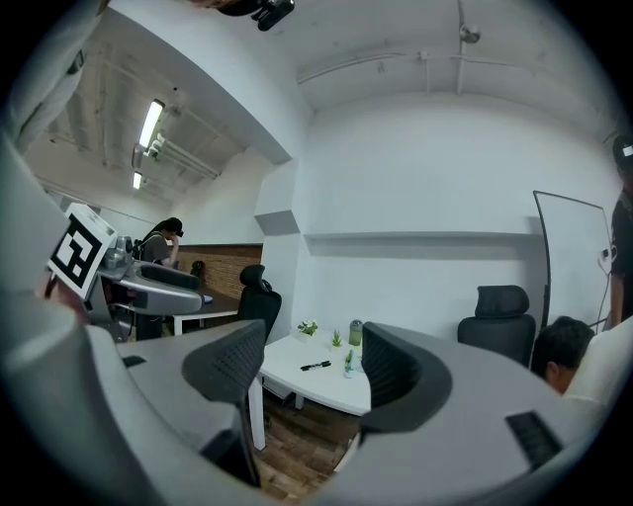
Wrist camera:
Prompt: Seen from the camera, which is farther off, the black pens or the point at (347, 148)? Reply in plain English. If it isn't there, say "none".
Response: In terms of distance to the camera, between the black pens and the point at (347, 148) the larger belongs to the point at (347, 148).

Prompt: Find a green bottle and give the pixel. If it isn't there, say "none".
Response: (356, 332)

